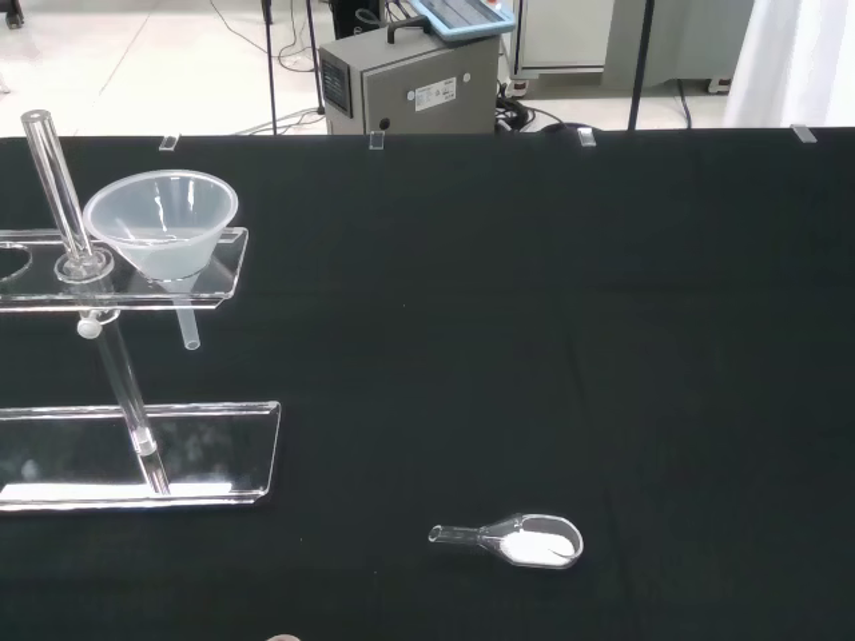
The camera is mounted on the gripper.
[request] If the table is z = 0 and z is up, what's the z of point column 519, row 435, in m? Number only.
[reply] 0.000
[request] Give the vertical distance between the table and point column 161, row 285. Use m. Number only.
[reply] 0.184
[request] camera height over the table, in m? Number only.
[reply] 0.496
